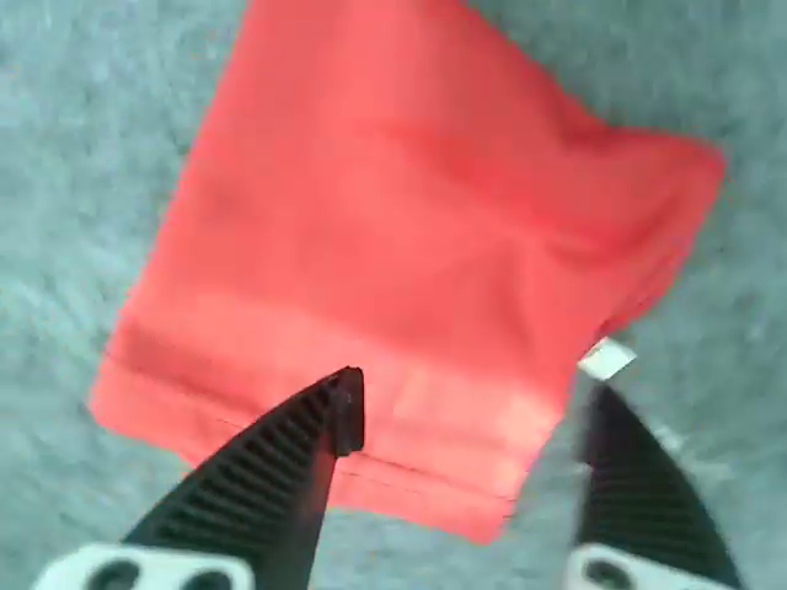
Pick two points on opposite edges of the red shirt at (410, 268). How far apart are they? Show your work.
True size ≈ 15.2 cm
Endpoints: (181, 172), (592, 345)
Size in pixels = √((592 − 181)² + (345 − 172)²) = 446 px
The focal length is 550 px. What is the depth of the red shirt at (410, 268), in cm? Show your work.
Distance from the camera = focal length × true size / size in pixels = 550 × 15.2 / 446 = 18.7 cm
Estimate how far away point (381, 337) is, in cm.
19.4
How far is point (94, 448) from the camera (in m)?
0.226
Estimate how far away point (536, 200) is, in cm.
16.9
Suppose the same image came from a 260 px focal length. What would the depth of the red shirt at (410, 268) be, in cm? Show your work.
Distance from the camera = focal length × true size / size in pixels = 260 × 15.2 / 446 = 8.9 cm
